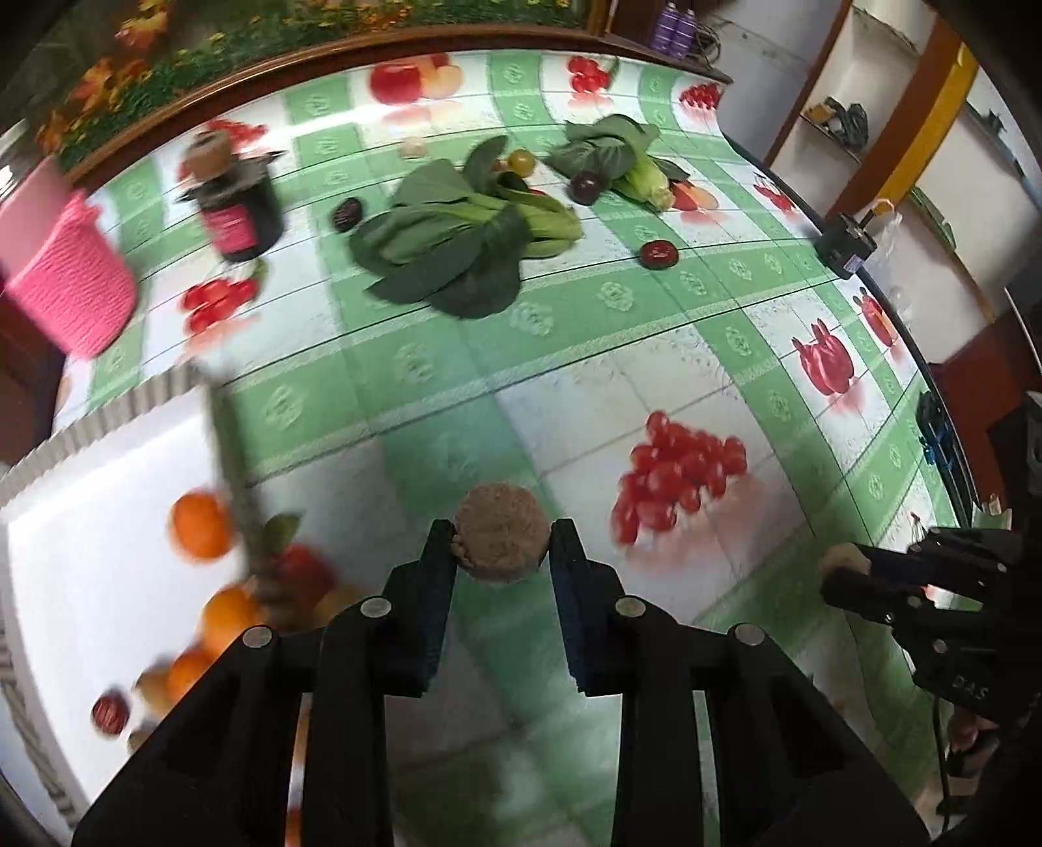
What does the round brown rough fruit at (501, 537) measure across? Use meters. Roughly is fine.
0.03 m.
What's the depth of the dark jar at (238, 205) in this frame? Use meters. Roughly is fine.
0.17 m.
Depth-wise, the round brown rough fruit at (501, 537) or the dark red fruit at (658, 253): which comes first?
The round brown rough fruit.
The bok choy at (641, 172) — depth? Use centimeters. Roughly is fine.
25 cm.
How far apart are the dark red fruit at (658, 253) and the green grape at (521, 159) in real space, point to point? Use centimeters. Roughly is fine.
13 cm.
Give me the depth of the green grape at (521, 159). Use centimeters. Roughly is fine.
26 cm.
